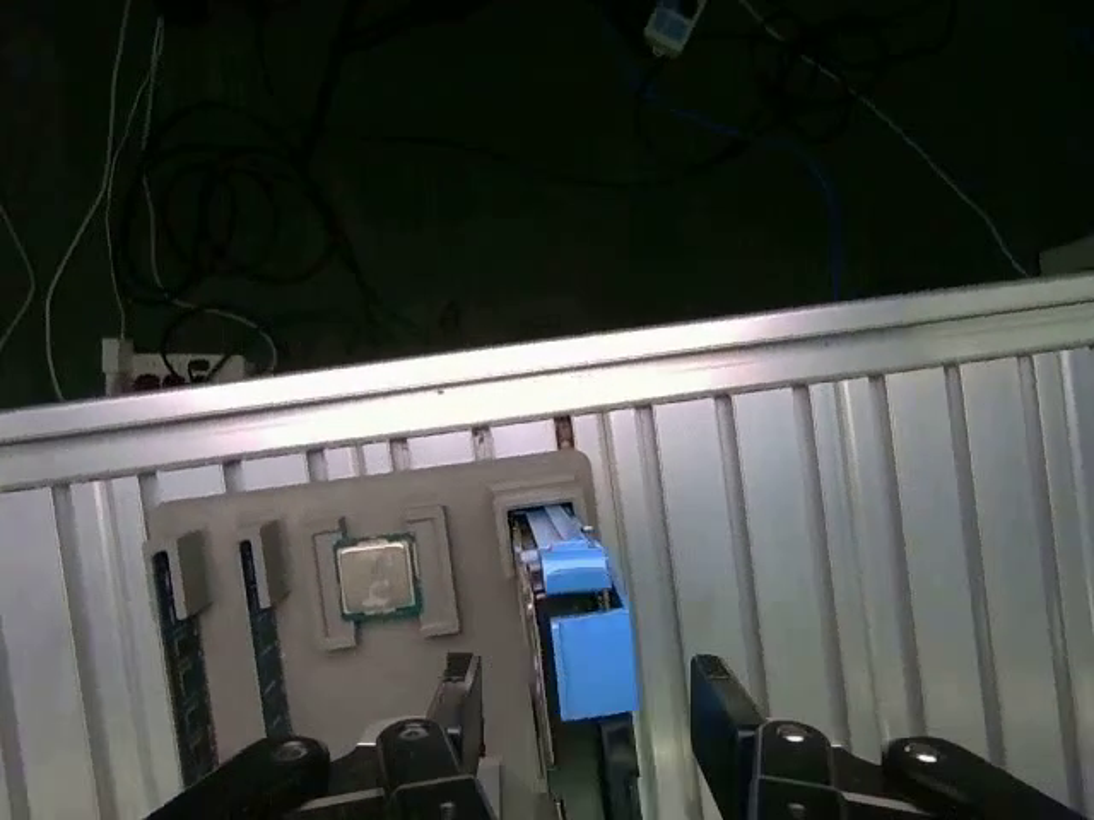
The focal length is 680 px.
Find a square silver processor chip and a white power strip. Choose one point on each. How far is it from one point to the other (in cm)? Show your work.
Square silver processor chip: pixel (378, 585), depth ~ 30.5 cm
White power strip: pixel (130, 371), depth ~ 111.1 cm
Difference across the image ~ 63.3 cm
Depth difference = 111.1 - 30.5 = 80.6 cm
Straight-line distance = sqrt(difference across the image**2 + depth difference**2) = sqrt(63.3**2 + 80.6**2) = 102.5 cm
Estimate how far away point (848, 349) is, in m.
0.336
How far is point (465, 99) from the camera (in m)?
1.136
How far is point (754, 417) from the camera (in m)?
0.334
